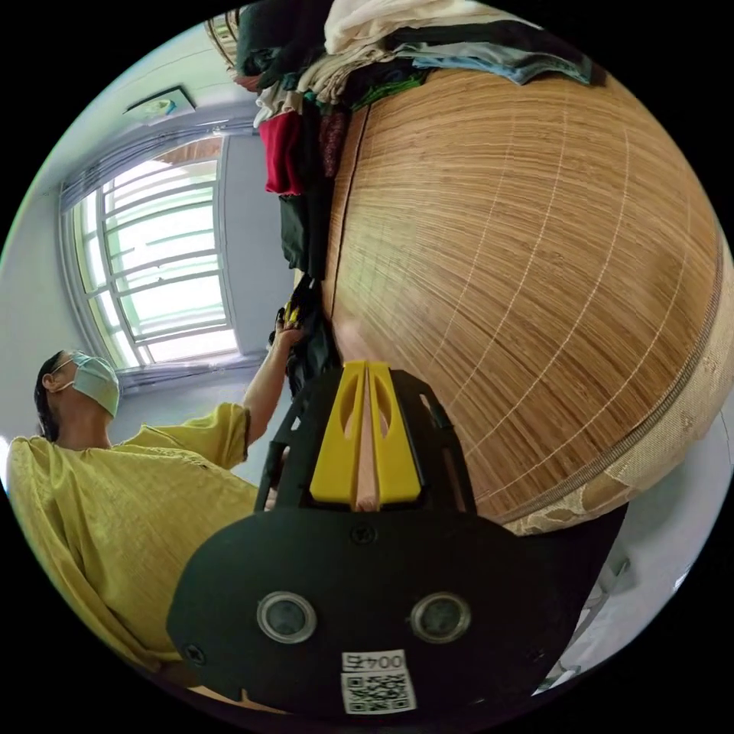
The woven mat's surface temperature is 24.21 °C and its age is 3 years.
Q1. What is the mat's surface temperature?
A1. 24.21 °C

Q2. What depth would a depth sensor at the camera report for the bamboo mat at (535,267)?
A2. 126 mm

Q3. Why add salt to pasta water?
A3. It seasons the pasta as it cooks.

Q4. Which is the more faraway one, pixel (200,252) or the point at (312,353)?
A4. Pixel (200,252)

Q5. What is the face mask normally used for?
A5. Covering the nose and mouth

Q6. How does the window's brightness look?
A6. The window is very bright and partly overexposed.

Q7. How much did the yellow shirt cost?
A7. The photo doesn't show the price, so I can't tell.

